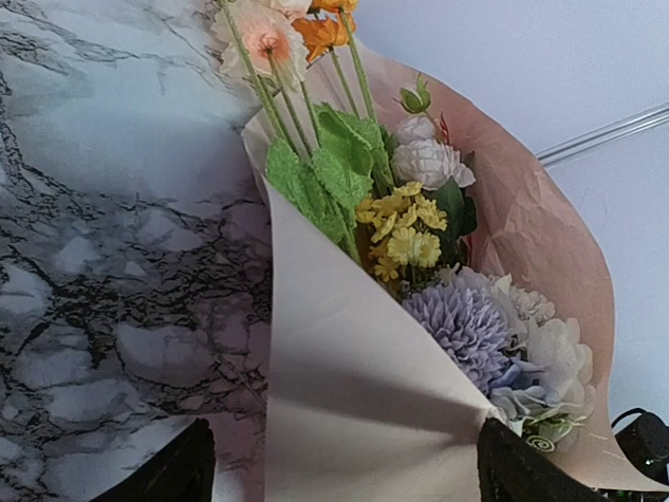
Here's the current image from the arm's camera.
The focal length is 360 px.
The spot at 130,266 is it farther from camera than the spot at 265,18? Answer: No
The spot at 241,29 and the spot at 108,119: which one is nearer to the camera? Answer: The spot at 108,119
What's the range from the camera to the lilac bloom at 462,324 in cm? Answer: 15.0cm
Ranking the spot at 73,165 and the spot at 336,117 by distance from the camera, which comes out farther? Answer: The spot at 336,117
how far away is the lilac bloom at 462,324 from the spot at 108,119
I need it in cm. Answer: 17.9cm
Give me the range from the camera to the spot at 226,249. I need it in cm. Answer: 15.6cm
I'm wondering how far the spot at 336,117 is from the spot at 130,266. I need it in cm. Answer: 11.9cm
